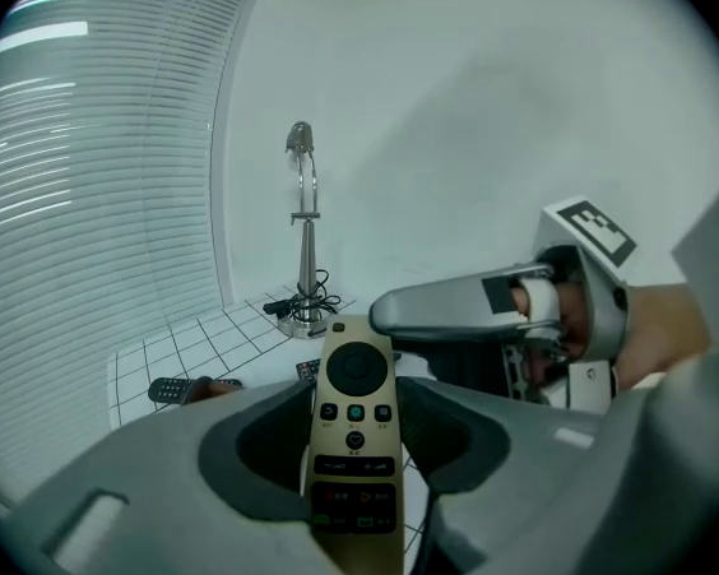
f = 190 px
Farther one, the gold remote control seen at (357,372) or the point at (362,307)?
point at (362,307)
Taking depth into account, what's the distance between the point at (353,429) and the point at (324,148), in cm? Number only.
66
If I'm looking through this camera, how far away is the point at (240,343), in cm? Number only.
35
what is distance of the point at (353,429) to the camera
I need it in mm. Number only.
81
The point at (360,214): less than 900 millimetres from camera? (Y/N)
Y
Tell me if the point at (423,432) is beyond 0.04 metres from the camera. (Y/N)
Y
